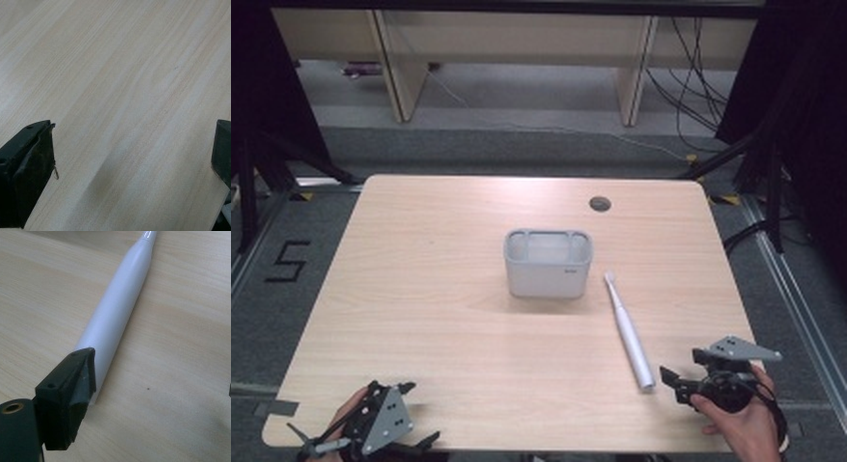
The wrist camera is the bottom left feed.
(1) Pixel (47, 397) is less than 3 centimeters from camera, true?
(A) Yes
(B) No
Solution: B
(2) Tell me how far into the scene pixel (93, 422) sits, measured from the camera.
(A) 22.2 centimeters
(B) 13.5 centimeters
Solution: B
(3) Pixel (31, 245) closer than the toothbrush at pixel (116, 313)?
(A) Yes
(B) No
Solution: B
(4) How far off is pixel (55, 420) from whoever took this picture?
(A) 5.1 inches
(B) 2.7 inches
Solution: B
